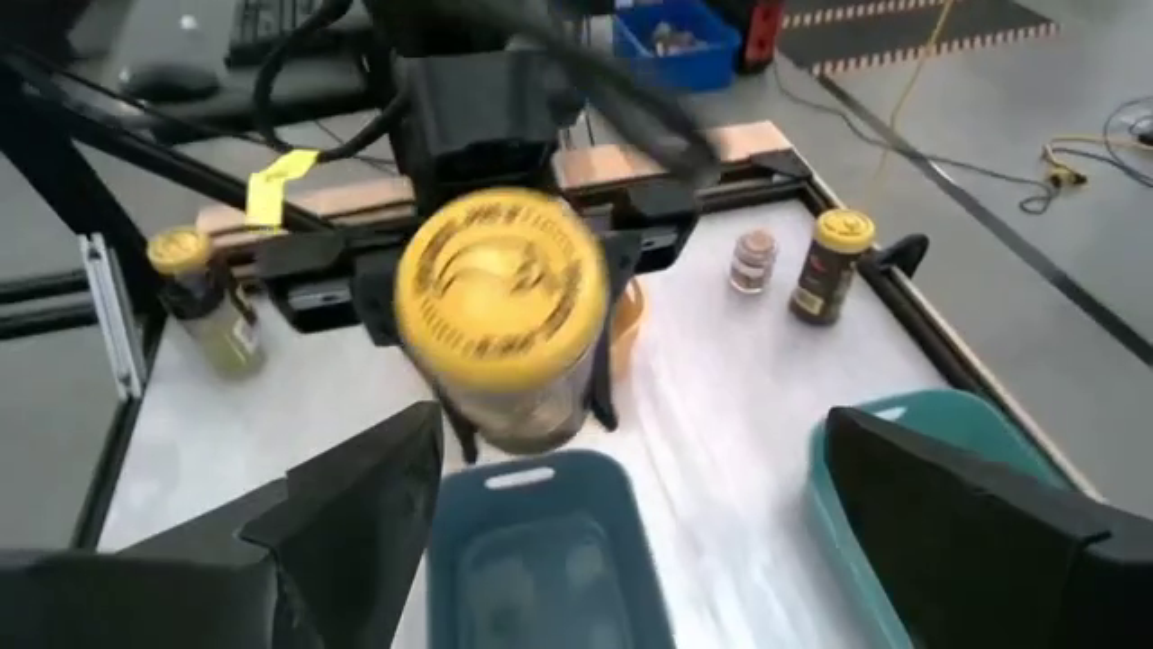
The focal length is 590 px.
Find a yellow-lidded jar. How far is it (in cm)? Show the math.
Location: (501, 276)
Edge pixels: (396, 295), (597, 337)
Size in the image = sqrt((597 - 396)^2 + (337 - 295)^2) = 205 px
Physical size ≈ 4.8 cm
Distance from the camera = focal length * physical size / size in the image = 590 * 4.8 / 205 = 13.8 cm
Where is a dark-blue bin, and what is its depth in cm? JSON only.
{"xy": [694, 71], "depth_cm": 262.6}
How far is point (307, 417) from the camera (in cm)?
51.8
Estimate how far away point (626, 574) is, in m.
0.407
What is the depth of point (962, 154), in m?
2.239
